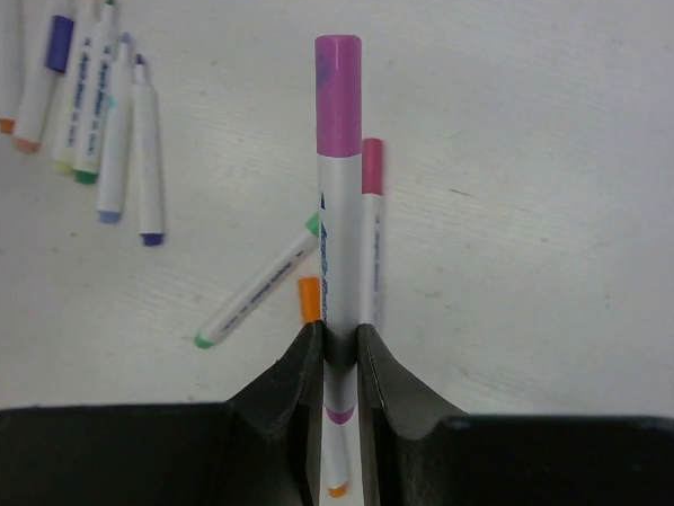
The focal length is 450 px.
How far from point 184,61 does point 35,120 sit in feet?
0.319

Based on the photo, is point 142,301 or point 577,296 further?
point 142,301

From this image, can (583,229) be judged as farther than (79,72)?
No

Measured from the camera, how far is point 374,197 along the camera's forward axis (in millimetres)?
243

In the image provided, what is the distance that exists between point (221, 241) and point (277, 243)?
3.4 cm

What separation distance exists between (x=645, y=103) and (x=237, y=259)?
238 millimetres

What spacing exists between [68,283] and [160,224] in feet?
0.237

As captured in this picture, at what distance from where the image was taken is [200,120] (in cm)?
26.1

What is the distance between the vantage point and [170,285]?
263 mm

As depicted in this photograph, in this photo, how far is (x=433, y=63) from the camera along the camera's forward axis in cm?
24.5

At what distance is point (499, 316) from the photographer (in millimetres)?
240

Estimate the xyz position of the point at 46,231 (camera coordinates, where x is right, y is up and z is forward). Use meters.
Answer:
(-0.179, 0.013, 0.274)

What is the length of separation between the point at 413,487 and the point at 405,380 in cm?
4.3

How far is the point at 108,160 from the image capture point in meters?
0.259

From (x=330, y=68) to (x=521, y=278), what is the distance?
173mm

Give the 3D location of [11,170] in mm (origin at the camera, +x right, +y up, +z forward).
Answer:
(-202, 51, 277)

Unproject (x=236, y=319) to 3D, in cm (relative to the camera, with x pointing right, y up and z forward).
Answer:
(-5.8, -3.8, 25.4)

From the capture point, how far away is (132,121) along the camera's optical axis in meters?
0.265

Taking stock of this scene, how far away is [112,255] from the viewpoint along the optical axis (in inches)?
10.55

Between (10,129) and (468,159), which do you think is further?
(10,129)

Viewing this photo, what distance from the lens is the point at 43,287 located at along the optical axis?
274 millimetres
